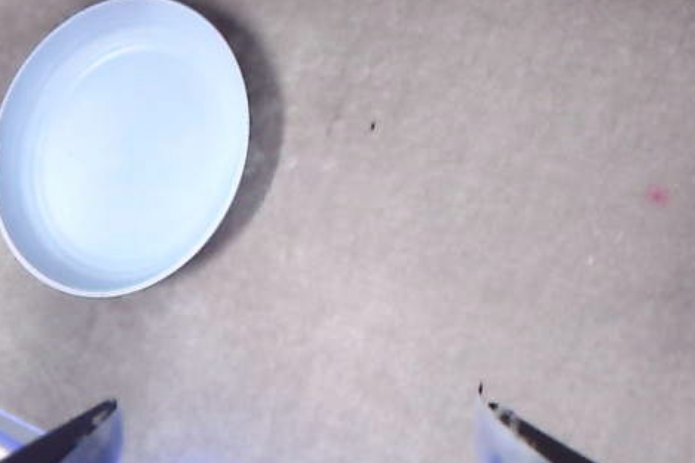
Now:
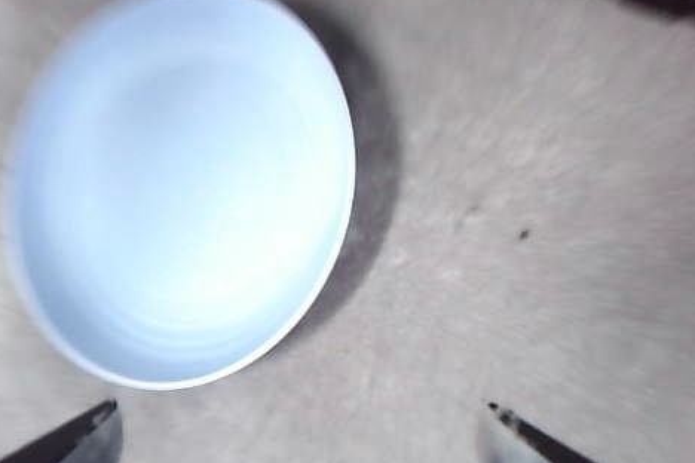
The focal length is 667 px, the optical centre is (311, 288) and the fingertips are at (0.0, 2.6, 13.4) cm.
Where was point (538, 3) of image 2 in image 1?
out of view
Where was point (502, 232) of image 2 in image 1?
[358, 127]
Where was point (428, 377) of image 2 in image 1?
[326, 240]
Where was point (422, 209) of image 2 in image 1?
[302, 126]
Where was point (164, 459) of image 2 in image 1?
[143, 357]
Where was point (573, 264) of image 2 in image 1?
[407, 137]
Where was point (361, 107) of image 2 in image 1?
[248, 65]
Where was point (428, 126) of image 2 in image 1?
[296, 69]
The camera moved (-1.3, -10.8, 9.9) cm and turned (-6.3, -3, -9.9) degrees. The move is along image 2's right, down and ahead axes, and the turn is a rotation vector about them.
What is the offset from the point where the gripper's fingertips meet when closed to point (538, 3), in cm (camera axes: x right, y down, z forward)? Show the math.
Same point in image 1: out of view, so can't triangulate
Depth: about 28.9 cm
Right of the camera = (x - centre x) * depth / focal length = (538 - 311) * 28.9 / 667 = 9.8 cm
Down from the camera = (y - centre y) * depth / focal length = (3 - 288) * 28.9 / 667 = -12.3 cm
From the fingertips = (right, down, depth) - fingertips = (9.8, -12.3, 28.9) - (0.0, 2.6, 13.4) = (9.8, -14.9, 15.5) cm
Would closing now pinch that exact spot? no
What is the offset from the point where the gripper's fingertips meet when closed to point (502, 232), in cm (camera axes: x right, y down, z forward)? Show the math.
Same point in image 1: (358, 127)
Lens distortion: small
Corrected for the turn = (358, 127) rotated by (6.3, 3, 9.9) degrees = (430, 60)
Disparity in y = 60 - 232 = -172 px
Pixels from centre = 60 - 288 = -228 px
Depth = (focal length * move down - pixels from centre * move ahead) / disparity = (667 * (-10.8) - (-228) * 9.9) / (-172) = (-7203.6 - (-2257.2)) / (-172) = -4946.4 / (-172) = 28.8 cm
Right of the camera = (x - centre x) * depth / focal length = (502 - 311) * 28.8 / 667 = 8.2 cm
Down from the camera = (y - centre y) * depth / focal length = (232 - 288) * 28.8 / 667 = -2.4 cm
From the fingertips = (right, down, depth) - fingertips = (8.2, -2.4, 28.8) - (0.0, 2.6, 13.4) = (8.2, -5.0, 15.4) cm
Would closing now pinch that exact spot? no
